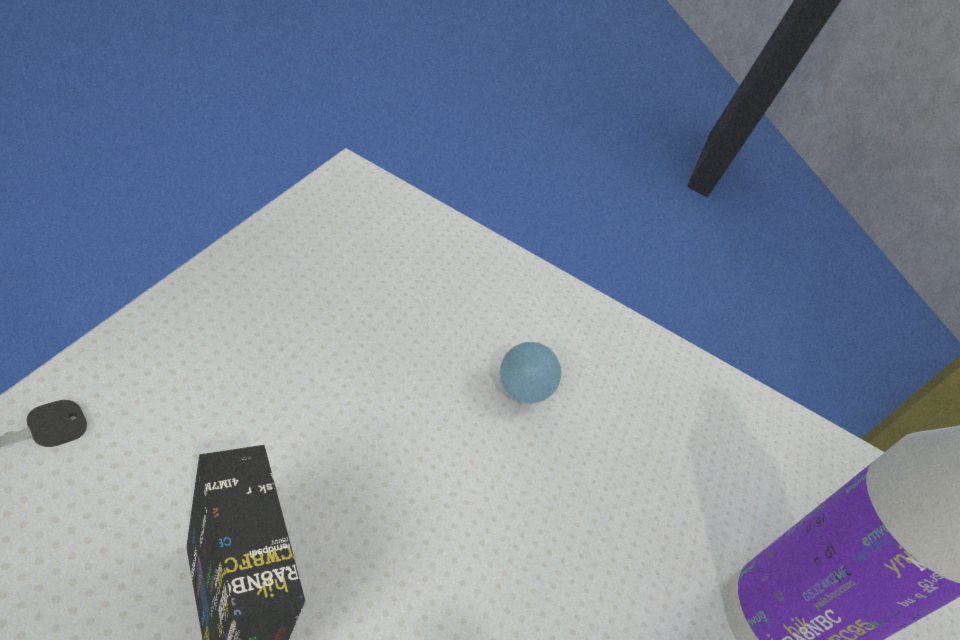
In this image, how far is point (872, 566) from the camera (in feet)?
1.121

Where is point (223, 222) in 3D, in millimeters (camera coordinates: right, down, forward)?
(-600, -228, 1727)

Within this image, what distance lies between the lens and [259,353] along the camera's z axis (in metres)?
0.441

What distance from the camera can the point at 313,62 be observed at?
2370 mm

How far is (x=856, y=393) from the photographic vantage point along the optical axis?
2.112 meters

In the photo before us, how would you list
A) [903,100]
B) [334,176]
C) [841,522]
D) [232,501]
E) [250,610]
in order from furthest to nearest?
[903,100], [334,176], [841,522], [232,501], [250,610]

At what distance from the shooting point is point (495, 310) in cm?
53.9

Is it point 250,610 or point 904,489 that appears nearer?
point 250,610

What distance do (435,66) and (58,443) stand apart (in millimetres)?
2474

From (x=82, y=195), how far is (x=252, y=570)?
1624 millimetres

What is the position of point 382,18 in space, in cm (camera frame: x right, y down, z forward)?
(-36.5, -112.8, 276.2)

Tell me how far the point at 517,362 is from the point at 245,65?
6.776ft

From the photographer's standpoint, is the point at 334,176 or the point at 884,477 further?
the point at 334,176

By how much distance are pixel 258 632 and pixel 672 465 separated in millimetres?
302

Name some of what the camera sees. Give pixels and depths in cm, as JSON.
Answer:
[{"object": "key", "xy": [50, 425], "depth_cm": 36.4}, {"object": "ball", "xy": [530, 372], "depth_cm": 45.8}]

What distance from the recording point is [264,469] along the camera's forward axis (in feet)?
0.982

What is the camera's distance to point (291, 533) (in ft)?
1.214

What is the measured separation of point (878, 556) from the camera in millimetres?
338
